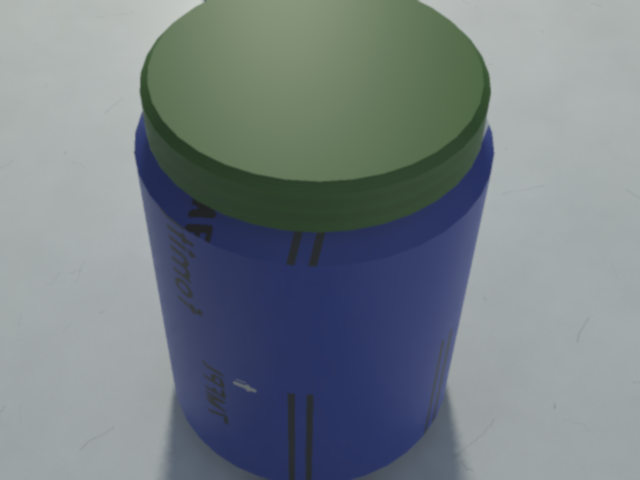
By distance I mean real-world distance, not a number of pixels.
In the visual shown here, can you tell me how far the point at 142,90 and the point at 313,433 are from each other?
0.10 metres

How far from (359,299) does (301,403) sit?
0.142 feet

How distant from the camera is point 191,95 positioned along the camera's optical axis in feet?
0.67

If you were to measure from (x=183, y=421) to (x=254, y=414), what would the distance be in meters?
0.05

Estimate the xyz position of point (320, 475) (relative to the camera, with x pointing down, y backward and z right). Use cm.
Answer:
(6.8, -26.2, 0.0)

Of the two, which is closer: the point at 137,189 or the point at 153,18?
the point at 137,189

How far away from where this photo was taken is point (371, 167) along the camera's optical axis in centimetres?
18.8

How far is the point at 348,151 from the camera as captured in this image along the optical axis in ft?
0.63

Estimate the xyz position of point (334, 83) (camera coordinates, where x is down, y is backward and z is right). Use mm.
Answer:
(-36, -207, 3)

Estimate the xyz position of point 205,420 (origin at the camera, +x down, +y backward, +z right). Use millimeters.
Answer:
(52, -263, -33)

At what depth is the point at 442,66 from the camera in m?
0.21

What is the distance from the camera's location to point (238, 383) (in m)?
0.23

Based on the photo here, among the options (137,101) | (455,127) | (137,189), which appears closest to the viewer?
(455,127)

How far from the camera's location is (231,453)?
26.6 centimetres

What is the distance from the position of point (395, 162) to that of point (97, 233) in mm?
183

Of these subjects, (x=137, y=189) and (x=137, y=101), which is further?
(x=137, y=101)

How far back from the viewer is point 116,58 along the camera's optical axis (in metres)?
0.42

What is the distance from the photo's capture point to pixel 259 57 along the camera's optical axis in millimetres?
213

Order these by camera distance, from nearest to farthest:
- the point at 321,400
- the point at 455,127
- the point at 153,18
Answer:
the point at 455,127, the point at 321,400, the point at 153,18

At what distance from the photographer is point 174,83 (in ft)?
0.68

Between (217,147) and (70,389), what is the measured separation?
0.14 meters

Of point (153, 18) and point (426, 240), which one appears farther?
point (153, 18)

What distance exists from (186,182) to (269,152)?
0.068ft
